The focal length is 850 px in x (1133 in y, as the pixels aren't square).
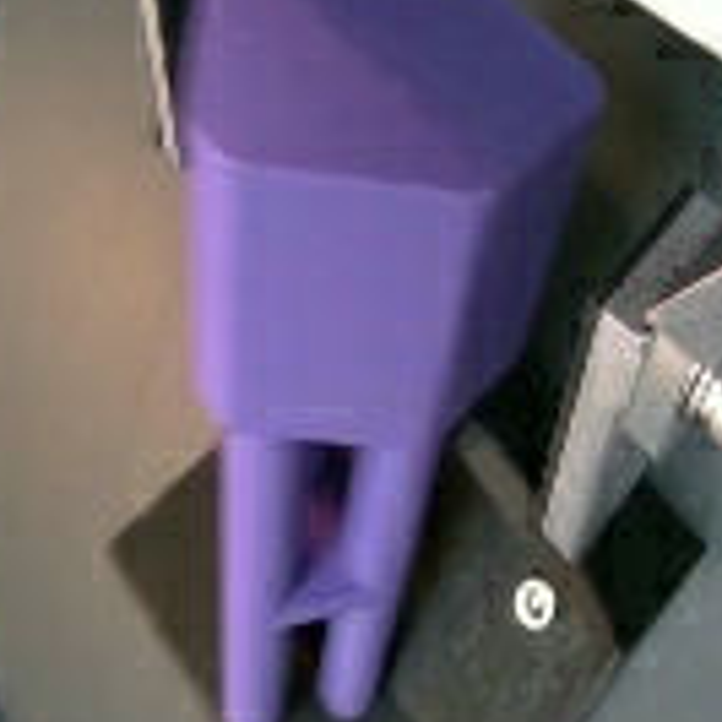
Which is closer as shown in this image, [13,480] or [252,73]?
[252,73]

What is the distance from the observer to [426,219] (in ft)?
0.383

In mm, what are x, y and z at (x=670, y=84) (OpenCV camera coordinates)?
(70, -47, 198)

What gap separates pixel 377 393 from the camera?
13.8 centimetres

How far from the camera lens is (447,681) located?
0.724 feet

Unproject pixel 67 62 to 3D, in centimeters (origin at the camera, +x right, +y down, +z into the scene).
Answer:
(-10.2, -7.8, 29.8)

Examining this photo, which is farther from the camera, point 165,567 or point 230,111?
point 165,567

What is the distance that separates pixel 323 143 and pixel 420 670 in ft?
0.456

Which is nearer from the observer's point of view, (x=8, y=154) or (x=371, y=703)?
(x=371, y=703)

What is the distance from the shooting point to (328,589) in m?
0.196

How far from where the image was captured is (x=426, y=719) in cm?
22.4

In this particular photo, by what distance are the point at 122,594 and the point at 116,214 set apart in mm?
99

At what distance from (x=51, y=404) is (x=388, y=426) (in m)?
0.205

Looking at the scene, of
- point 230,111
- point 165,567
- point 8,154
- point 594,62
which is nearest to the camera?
point 230,111

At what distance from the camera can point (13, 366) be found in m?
0.319

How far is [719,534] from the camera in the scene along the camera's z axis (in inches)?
7.61

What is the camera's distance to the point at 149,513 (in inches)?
9.76

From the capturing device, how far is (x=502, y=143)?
11.9cm

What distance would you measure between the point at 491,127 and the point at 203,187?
0.134ft

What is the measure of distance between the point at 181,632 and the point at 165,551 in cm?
2.0

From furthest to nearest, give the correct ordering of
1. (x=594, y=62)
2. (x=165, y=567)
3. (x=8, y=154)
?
(x=8, y=154) > (x=165, y=567) > (x=594, y=62)

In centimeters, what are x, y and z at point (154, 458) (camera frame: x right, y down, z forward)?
(-6.9, 2.5, 28.2)

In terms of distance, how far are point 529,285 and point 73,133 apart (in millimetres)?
213
